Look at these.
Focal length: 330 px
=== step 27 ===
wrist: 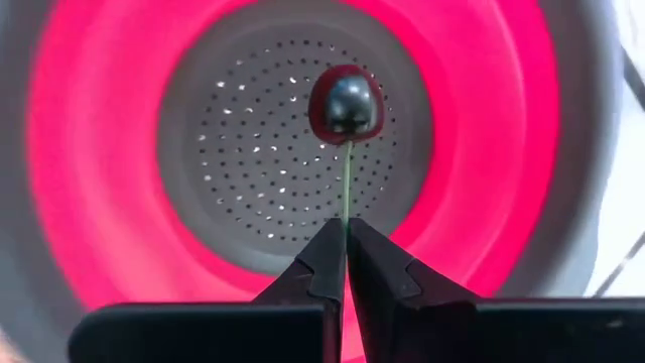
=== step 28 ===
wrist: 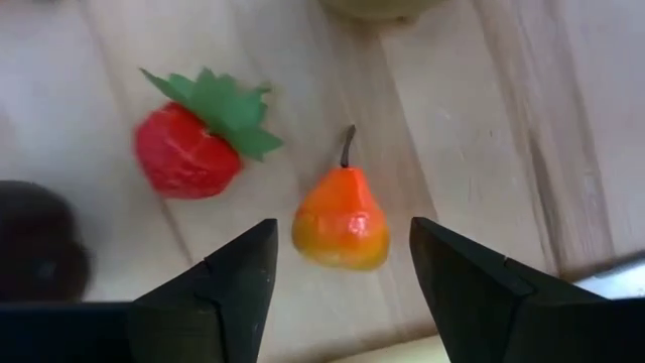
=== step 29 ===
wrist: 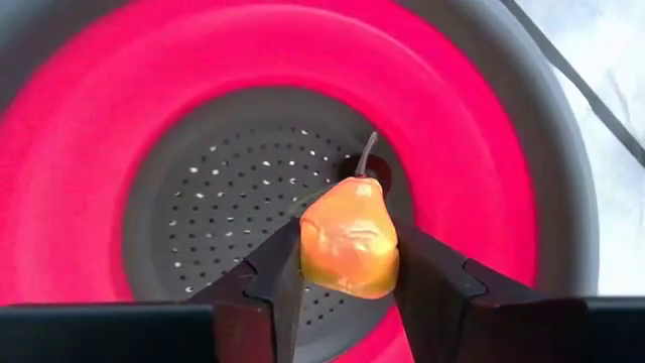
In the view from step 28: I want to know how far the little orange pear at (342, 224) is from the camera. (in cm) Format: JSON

{"value_cm": 9.2}

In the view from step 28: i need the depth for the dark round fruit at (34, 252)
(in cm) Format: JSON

{"value_cm": 9.7}

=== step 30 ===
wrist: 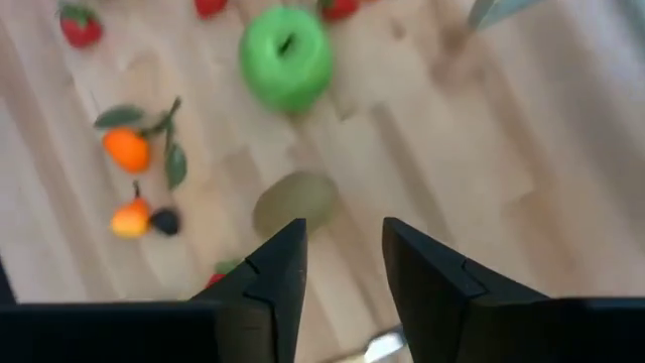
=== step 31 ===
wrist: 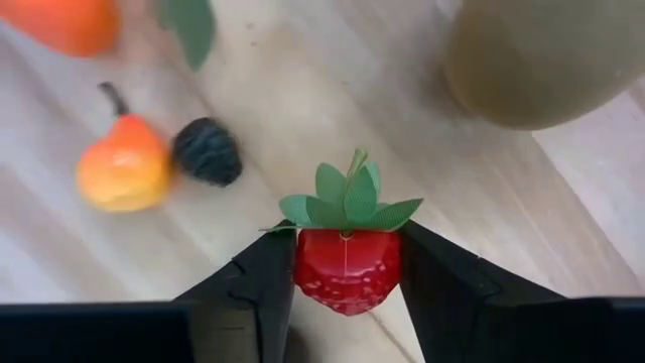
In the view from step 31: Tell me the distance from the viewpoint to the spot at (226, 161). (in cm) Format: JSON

{"value_cm": 11.8}

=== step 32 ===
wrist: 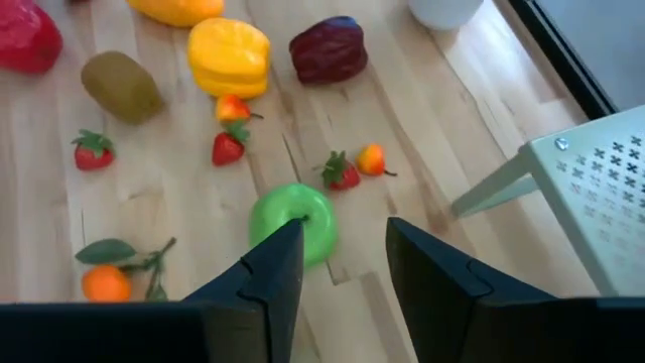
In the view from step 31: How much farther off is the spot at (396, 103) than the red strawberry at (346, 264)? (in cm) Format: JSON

{"value_cm": 3.4}

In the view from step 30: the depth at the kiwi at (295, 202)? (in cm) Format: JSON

{"value_cm": 25.5}

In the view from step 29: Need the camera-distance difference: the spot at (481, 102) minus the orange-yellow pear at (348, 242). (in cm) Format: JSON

{"value_cm": 3.6}

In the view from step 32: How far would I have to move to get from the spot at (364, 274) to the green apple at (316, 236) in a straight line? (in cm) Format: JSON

{"value_cm": 8.4}

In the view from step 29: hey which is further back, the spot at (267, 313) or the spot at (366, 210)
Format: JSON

{"value": "spot at (366, 210)"}

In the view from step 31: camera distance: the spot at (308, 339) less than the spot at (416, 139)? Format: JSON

{"value": false}

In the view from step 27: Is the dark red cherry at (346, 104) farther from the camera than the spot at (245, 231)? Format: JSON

{"value": false}

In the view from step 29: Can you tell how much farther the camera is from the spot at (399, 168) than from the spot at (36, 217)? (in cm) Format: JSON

{"value_cm": 7.1}

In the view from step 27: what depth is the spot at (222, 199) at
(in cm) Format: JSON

{"value_cm": 16.2}

